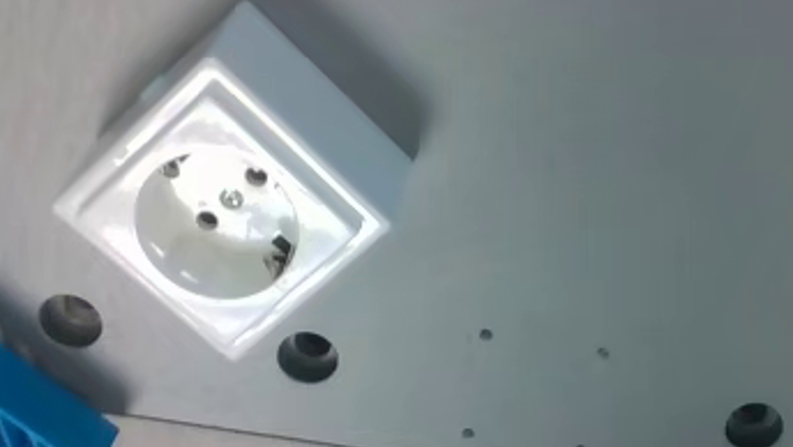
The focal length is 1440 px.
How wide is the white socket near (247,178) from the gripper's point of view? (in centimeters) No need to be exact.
about 7 centimeters
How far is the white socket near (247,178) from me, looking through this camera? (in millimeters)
about 364 millimeters
